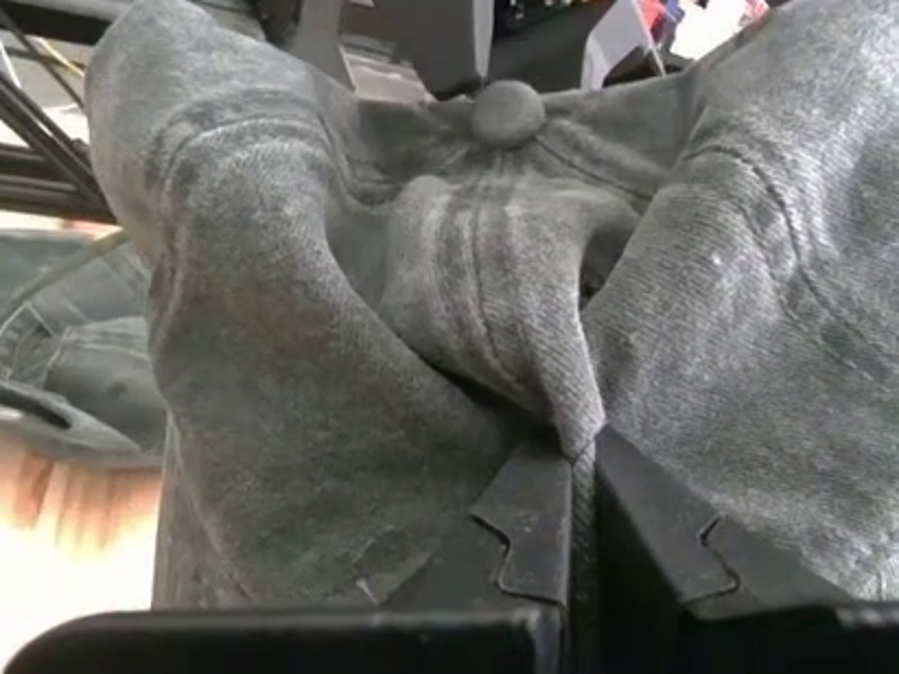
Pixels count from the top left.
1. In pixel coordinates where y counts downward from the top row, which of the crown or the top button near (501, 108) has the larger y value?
the crown
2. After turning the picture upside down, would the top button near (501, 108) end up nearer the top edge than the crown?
no
